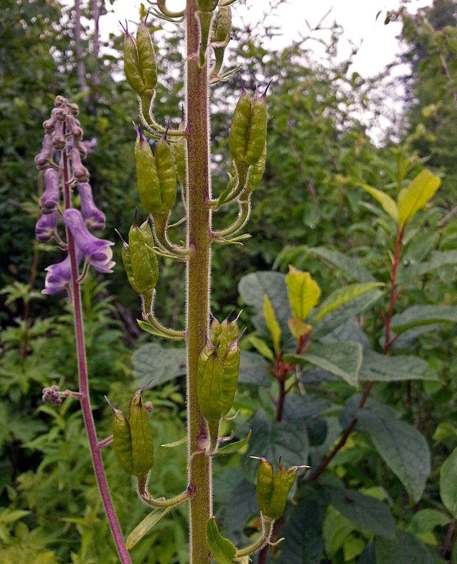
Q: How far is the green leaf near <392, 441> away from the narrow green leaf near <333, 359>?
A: about 56 mm
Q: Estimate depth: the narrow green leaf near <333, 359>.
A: about 324 mm
